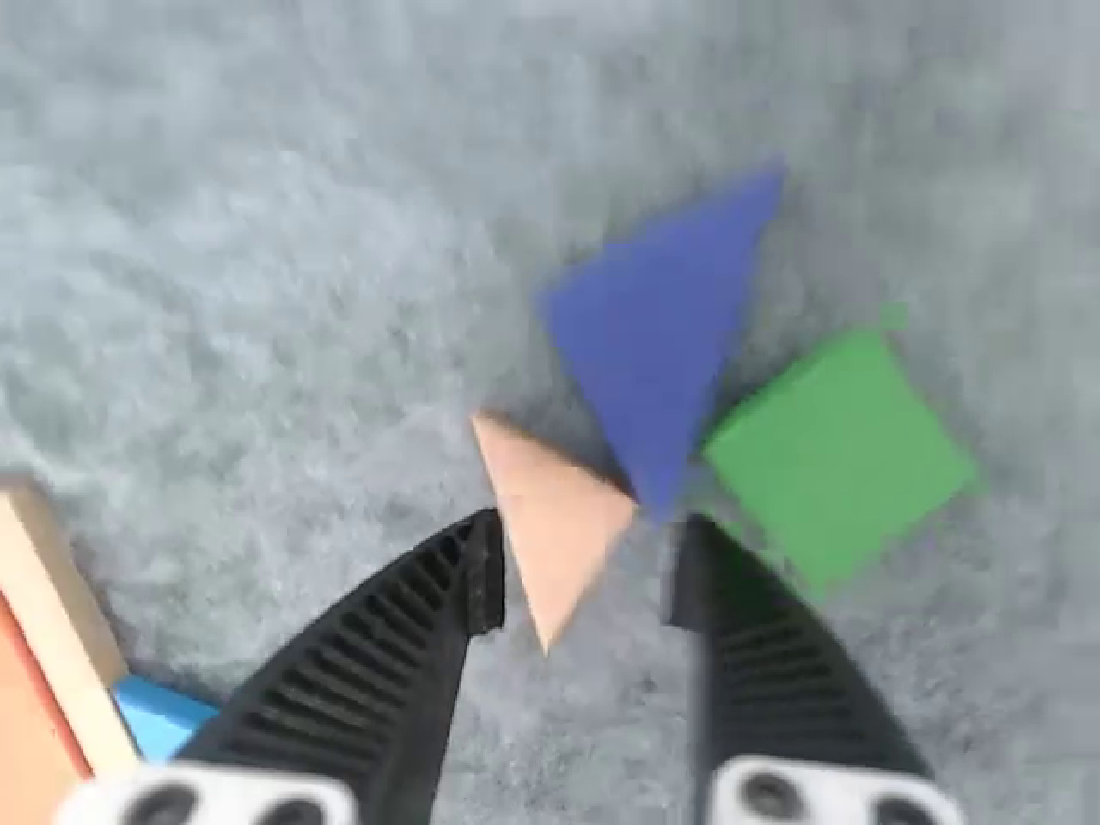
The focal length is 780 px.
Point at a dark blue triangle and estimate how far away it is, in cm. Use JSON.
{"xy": [664, 342], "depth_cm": 14.1}
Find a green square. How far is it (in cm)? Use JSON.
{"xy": [837, 456], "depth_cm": 13.9}
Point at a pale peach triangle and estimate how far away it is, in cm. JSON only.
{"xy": [554, 518], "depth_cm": 14.9}
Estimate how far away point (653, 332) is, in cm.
14.0
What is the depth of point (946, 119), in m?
0.14
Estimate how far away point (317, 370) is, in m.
0.15
